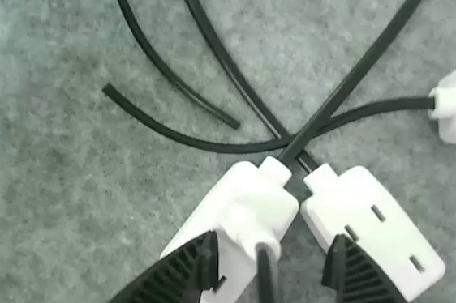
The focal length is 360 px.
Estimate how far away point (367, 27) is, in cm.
15.4
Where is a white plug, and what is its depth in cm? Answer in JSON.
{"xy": [350, 203], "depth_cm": 13.0}
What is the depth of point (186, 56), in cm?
14.6
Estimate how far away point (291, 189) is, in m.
0.148
